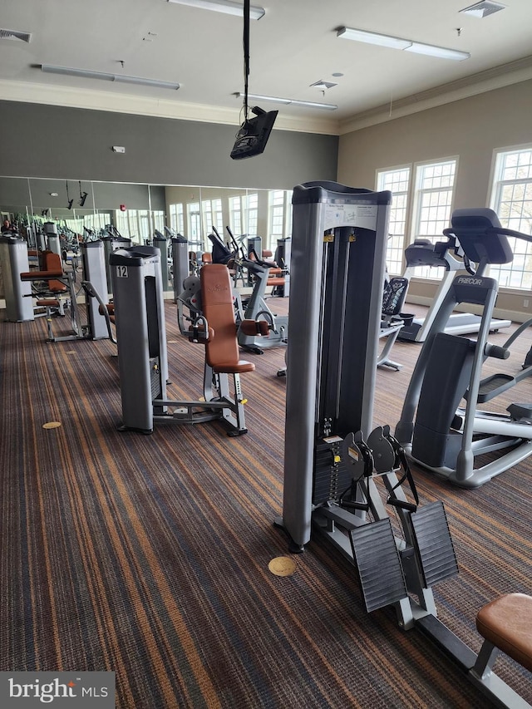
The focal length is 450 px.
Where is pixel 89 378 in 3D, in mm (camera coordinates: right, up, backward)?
(-1758, -240, -4492)

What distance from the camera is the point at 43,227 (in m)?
8.04

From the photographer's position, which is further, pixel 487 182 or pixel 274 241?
pixel 274 241

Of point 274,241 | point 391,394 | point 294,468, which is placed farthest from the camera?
point 274,241

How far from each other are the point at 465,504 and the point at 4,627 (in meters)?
2.22

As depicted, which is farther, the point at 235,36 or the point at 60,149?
the point at 60,149

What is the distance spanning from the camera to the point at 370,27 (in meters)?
5.41

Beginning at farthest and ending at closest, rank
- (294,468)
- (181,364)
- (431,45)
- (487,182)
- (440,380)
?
(487,182) > (431,45) > (181,364) > (440,380) > (294,468)

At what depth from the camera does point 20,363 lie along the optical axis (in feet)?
16.1

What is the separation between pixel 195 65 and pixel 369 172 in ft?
15.1

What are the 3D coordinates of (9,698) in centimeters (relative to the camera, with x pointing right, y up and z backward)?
(-80, -107, -141)

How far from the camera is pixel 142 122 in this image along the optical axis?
8.60 meters

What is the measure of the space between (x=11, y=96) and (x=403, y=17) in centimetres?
629

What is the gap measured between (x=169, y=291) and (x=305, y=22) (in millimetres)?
5637

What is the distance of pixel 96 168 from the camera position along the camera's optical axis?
27.7 feet

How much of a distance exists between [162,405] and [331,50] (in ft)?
17.9

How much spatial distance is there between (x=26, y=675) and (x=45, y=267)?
17.7 ft

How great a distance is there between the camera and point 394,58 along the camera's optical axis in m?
6.44

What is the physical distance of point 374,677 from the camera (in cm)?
150

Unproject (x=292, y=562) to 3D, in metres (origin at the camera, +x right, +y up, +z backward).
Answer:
(0.12, -0.93, -2.01)

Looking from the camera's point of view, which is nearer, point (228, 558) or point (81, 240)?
point (228, 558)

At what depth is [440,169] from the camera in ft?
27.3

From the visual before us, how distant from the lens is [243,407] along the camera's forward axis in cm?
386
